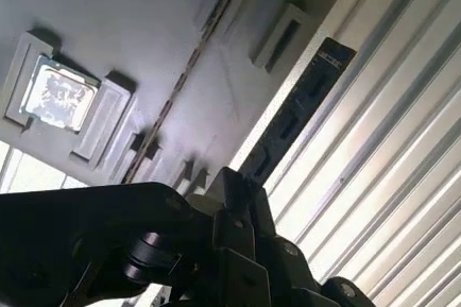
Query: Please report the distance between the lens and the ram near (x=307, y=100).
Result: ~13.7cm
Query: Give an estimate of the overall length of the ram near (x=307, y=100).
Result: ~5.5cm
